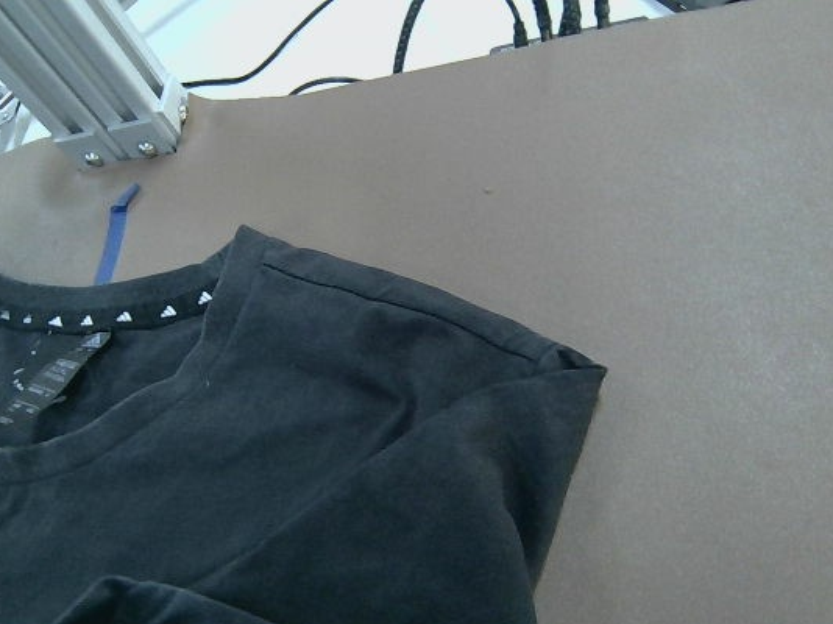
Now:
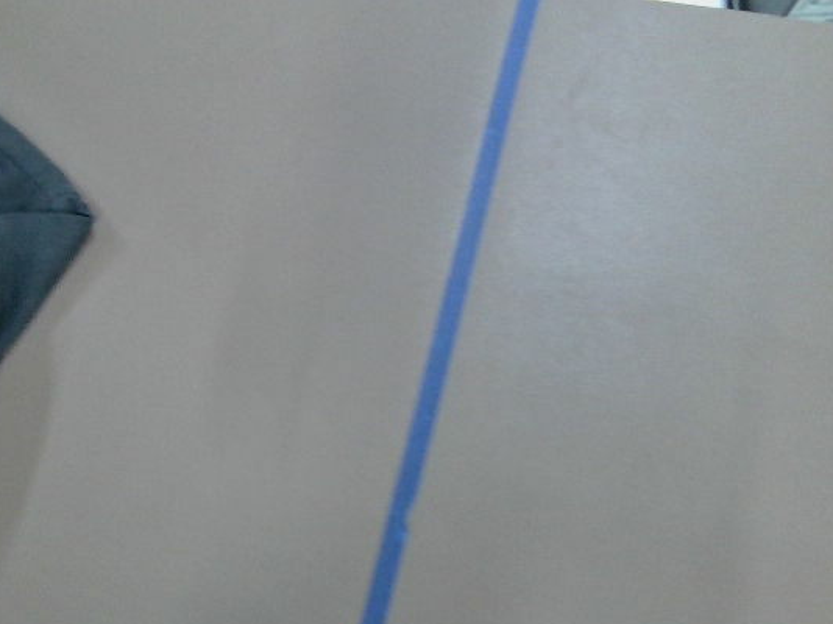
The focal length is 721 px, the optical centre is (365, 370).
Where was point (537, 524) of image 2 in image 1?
out of view
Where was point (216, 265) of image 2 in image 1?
[822, 394]
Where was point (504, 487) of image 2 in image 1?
out of view
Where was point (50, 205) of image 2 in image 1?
[534, 365]
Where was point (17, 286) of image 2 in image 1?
[528, 486]
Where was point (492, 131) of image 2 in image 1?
out of view
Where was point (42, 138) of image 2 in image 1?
[476, 292]
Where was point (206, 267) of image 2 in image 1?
[807, 399]
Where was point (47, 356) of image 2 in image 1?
[597, 585]
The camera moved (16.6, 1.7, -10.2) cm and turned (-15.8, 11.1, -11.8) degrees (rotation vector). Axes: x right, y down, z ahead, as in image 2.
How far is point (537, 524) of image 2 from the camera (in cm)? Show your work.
Same point in image 1: out of view, so can't triangulate
Depth by eye ≈ 29.9 cm
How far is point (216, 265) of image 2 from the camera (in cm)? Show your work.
Same point in image 1: (822, 394)
Lens distortion: small
Without the rotation = (822, 394) rotated by (15.8, -11.1, 11.8) degrees = (657, 273)
Parallax in x = 657 - 216 = 441 px
Pixels from centre = 657 - 365 = 292 px
Depth = (focal length · move right - pixels from centre · move ahead) / parallax = (721 · 16.6 - 292 · (-10.2)) / 441 = (11968.6 - (-2978.4)) / 441 = 14947 / 441 = 33.9 cm
